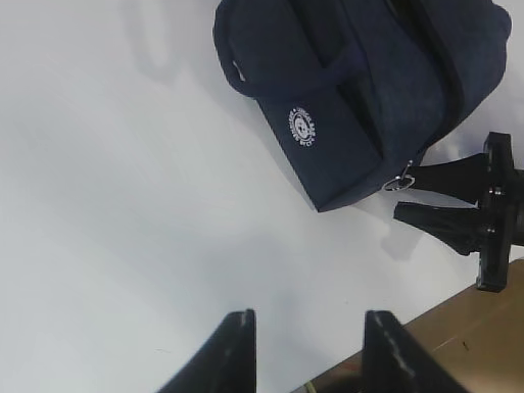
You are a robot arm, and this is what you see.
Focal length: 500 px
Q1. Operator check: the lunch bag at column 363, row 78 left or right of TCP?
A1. Right

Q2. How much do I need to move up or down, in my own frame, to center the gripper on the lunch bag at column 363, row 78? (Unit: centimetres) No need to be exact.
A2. 4cm up

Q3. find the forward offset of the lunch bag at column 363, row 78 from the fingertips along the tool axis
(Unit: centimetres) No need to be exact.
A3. 23cm

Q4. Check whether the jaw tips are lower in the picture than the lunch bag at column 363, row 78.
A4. Yes

